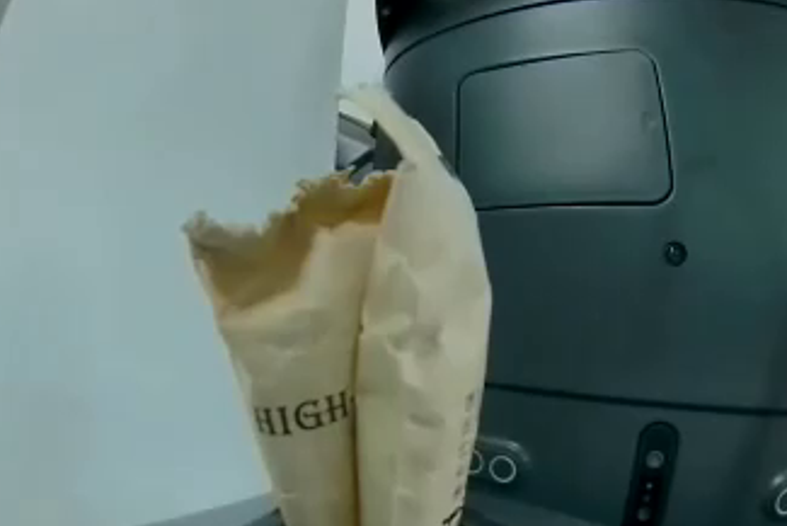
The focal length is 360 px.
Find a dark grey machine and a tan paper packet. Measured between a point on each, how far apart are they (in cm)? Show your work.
Dark grey machine: pixel (650, 105), depth ≈ 20.2 cm
Tan paper packet: pixel (429, 289), depth ≈ 5.8 cm
Offset across the image ≈ 23.3 cm
Depth offset = 20.2 − 5.8 = 14.4 cm
Distance = √(offset across the image² + depth offset²) = √(23.3² + 14.4²) = 27.4 cm
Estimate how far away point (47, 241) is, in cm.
14.7
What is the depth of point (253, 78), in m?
0.228
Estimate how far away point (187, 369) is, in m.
0.210
